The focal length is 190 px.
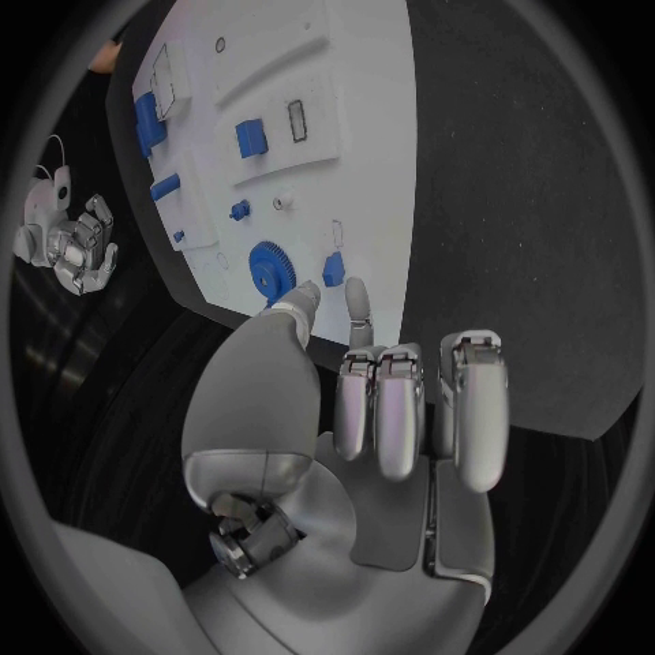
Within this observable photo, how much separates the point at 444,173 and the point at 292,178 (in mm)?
113

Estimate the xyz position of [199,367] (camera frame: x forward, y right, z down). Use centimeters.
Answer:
(72.1, -59.7, 14.1)

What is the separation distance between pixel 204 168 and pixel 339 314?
20.6cm

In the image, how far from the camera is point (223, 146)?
0.123 metres

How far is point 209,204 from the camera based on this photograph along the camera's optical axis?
0.578 ft

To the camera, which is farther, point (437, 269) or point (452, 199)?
point (437, 269)

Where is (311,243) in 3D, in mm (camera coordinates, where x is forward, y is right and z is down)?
(159, -16, -62)

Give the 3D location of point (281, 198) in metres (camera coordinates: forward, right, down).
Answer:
(0.129, -0.037, -0.083)

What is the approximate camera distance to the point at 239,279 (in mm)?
234

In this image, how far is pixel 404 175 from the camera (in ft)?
0.325

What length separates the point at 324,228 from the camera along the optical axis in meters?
0.146

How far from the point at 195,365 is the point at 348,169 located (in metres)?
0.903

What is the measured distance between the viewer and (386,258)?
0.139 m

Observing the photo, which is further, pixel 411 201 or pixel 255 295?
pixel 255 295

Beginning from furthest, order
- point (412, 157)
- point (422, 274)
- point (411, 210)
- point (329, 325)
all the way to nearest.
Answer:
point (329, 325) → point (422, 274) → point (411, 210) → point (412, 157)

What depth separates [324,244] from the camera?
0.508 ft

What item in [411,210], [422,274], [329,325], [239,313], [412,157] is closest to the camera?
[412,157]

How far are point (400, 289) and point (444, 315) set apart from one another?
0.046 m

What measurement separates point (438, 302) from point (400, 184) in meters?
0.085

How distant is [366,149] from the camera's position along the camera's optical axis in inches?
3.87

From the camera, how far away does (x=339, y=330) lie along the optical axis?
0.688ft

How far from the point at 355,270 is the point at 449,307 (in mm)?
88

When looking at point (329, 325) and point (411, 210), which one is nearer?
point (411, 210)
